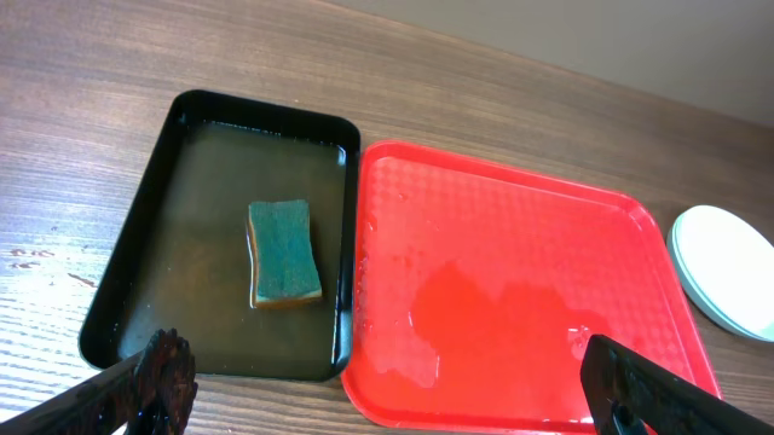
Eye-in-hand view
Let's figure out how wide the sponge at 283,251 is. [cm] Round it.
5
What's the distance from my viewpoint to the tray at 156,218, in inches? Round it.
14
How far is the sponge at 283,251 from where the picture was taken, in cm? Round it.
34
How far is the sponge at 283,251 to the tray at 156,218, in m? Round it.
0.12
